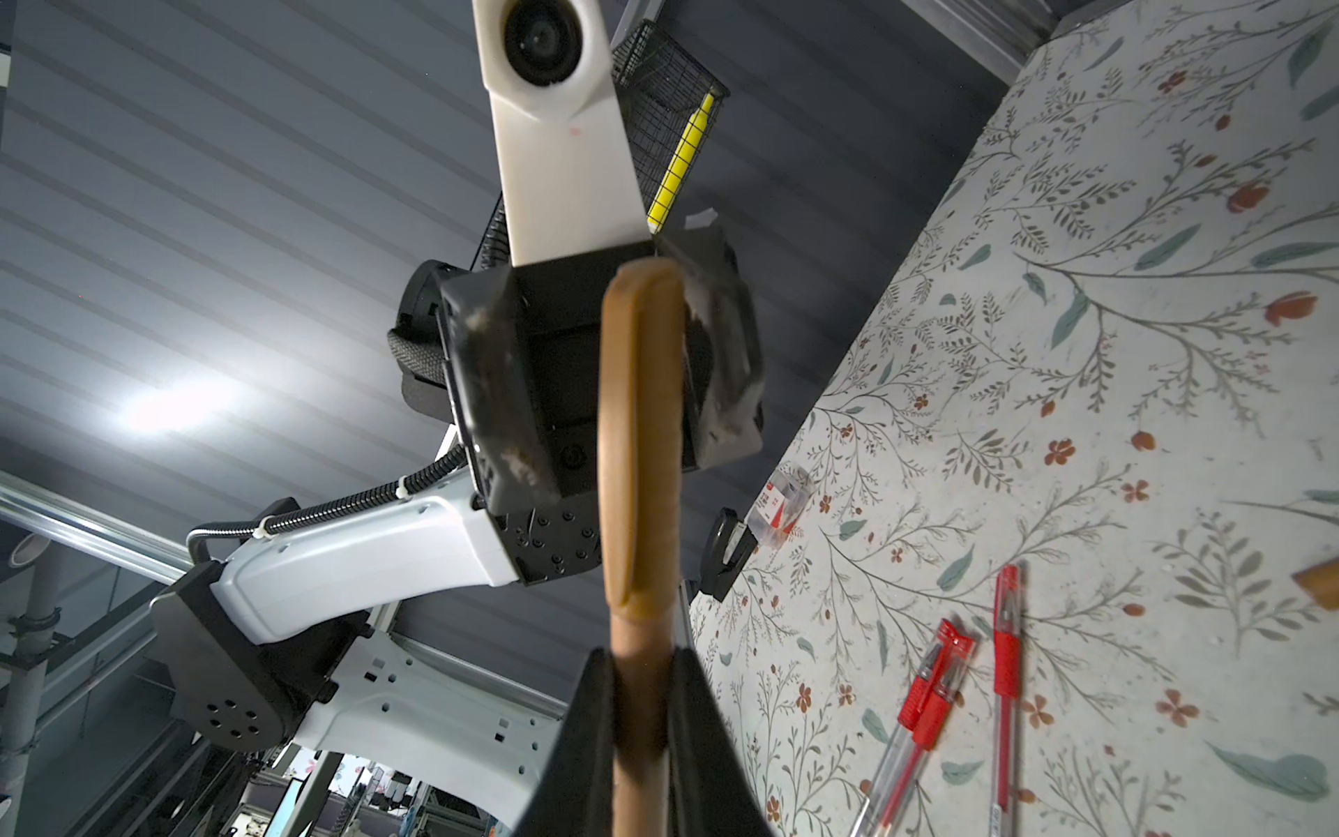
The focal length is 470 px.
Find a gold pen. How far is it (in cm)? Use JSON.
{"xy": [636, 695], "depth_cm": 8.2}
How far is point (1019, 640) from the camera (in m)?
0.250
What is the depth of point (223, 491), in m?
0.629
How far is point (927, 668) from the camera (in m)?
0.280
